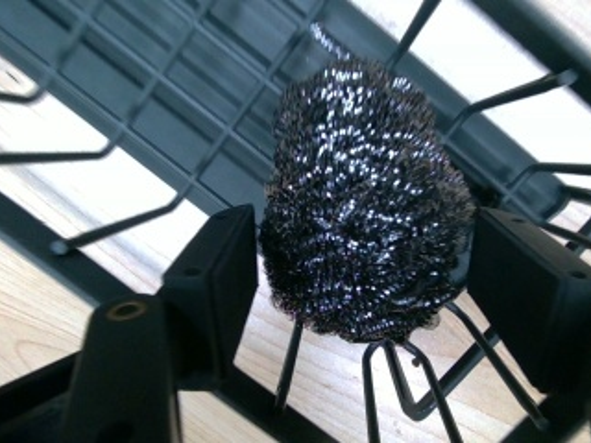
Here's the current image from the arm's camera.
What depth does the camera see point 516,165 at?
~125 millimeters.

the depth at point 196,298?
~68 millimeters.

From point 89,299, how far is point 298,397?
~138 millimeters.

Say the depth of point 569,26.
~151 millimeters.

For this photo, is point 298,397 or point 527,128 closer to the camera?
Point 527,128.

